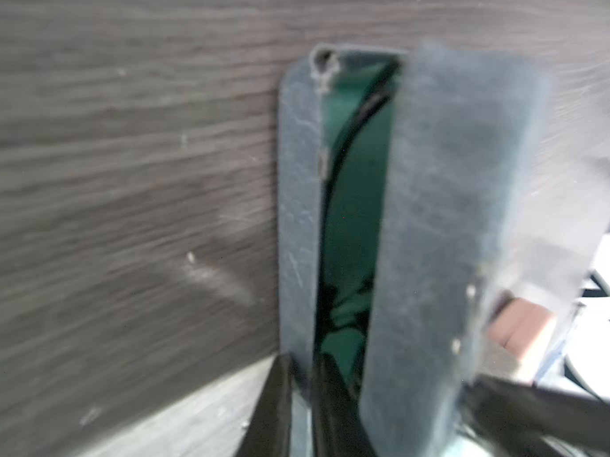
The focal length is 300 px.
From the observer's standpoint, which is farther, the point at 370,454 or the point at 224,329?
the point at 224,329

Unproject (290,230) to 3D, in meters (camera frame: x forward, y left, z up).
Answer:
(0.080, 0.004, 0.000)

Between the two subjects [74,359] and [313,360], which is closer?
[74,359]

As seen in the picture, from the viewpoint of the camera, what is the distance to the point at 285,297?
9.0 centimetres

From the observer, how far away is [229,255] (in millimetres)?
76

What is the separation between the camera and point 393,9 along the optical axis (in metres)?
0.075

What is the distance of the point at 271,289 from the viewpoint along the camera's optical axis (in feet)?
0.294

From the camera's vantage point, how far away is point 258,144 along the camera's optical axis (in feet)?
0.225

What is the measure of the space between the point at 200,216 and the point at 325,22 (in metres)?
0.051

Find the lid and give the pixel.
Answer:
(454, 225)

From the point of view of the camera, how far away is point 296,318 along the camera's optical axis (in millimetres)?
90

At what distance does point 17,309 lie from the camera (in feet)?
0.176

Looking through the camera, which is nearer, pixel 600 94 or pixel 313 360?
pixel 313 360

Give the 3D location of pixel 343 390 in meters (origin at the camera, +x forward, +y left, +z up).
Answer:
(0.079, -0.010, -0.038)

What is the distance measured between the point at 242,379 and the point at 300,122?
0.077 metres

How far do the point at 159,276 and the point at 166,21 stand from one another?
48 millimetres

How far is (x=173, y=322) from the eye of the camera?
7.4 cm

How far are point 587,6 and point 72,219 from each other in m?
0.223
